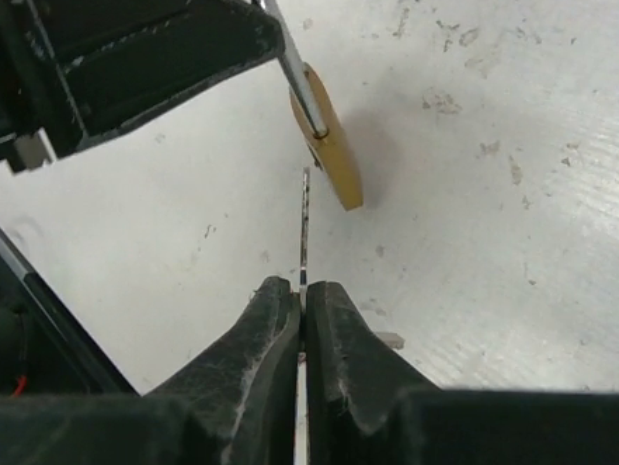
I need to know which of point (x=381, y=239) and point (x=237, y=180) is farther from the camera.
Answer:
point (x=237, y=180)
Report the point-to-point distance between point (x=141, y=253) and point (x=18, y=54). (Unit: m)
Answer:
about 0.252m
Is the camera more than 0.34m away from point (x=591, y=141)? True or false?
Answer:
false
